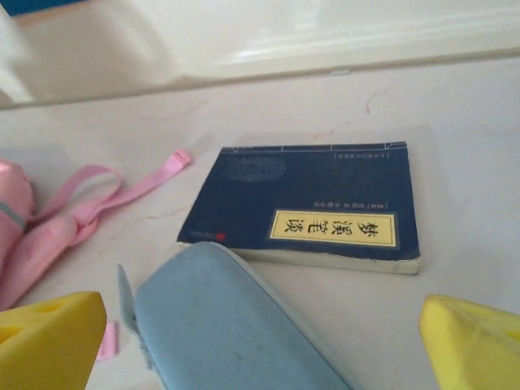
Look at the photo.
Which direction must the pink backpack at (33, 240) be moved, horizontally, to be centred in the photograph?
Answer:
Right
To get the grey-blue pencil case at (214, 329) over to the pink backpack at (33, 240), would it have to move closer to the camera or farther from the camera?
Answer:
Farther
Using the dark blue book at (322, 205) as the origin, is the grey-blue pencil case at (214, 329) up or down along the image's vertical axis?
Answer:
Down
